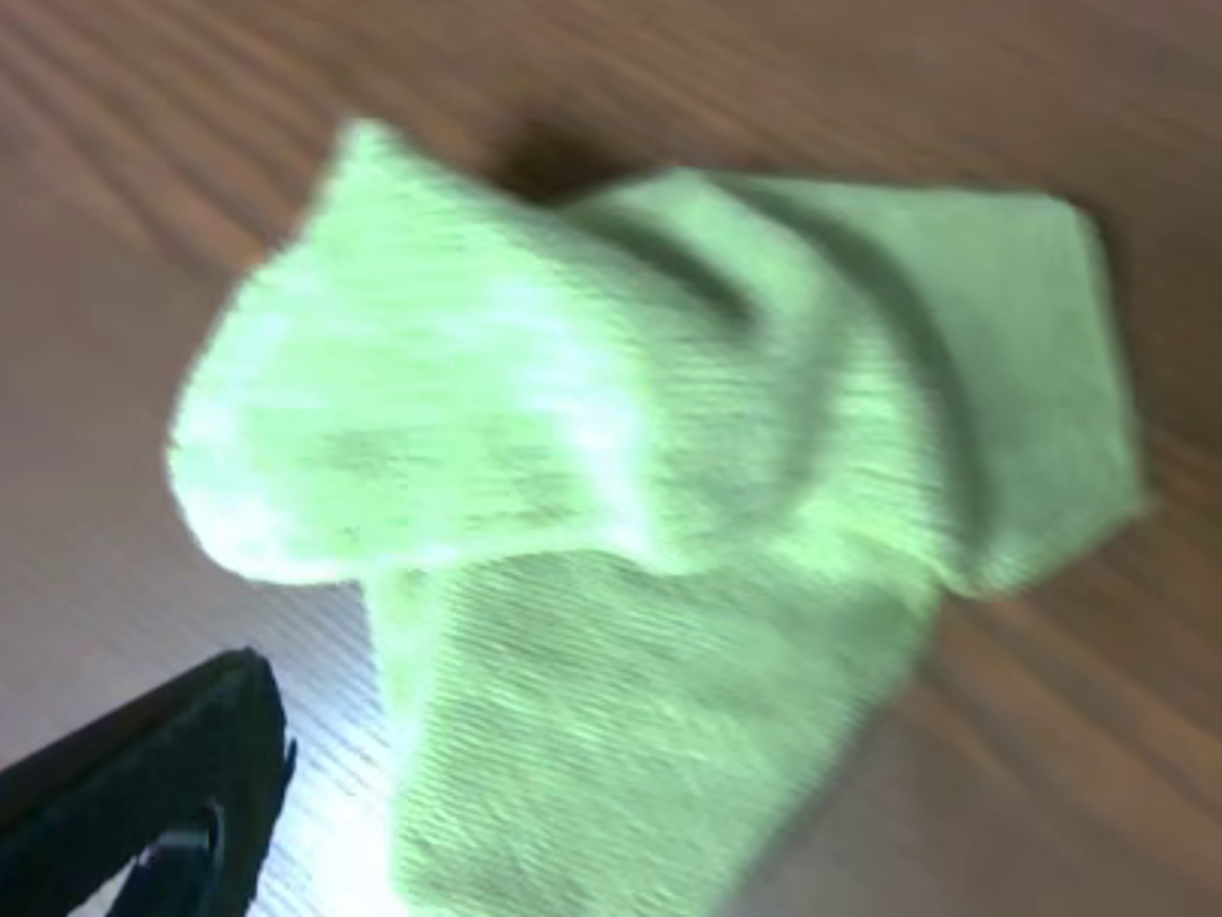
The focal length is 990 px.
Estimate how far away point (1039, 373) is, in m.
0.233
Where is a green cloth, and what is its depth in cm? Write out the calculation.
Location: (676, 419)
Opposite edges: (178, 494), (1023, 586)
Apparent size = sqrt((1023 - 178)**2 + (586 - 494)**2) = 850 px
Physical size ~ 19.4 cm
Distance = focal length * physical size / apparent size = 990 * 19.4 / 850 = 22.6 cm
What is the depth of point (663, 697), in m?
0.234
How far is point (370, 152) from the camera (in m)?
0.222
